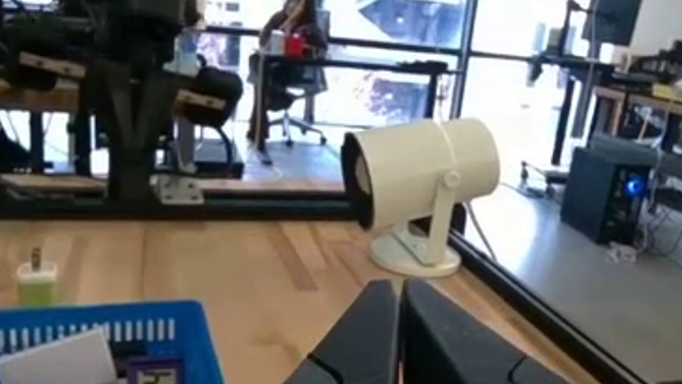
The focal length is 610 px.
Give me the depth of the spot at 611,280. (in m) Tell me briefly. 2.87m or so.
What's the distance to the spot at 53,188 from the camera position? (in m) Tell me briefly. Estimated at 0.75m.
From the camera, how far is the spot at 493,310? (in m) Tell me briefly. Close to 0.59m.
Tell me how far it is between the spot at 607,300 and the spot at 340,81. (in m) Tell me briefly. Estimated: 2.27m.
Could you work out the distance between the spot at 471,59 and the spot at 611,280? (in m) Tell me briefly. Somewhere around 2.11m.
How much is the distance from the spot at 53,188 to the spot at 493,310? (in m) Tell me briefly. Estimated: 0.54m.
